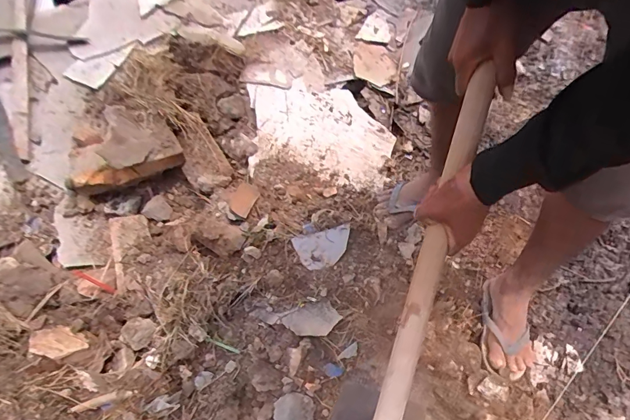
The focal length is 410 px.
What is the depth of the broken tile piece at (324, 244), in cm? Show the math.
Edge pixels: (292, 244), (350, 229)
Actual span ≈ 14.2 cm
Apparent span = √((350 - 292)² + (244 - 229)²) = 60 px
Distance from the camera = focal length · actual span / apparent span = 410 · 14.2 / 60 = 97.0 cm
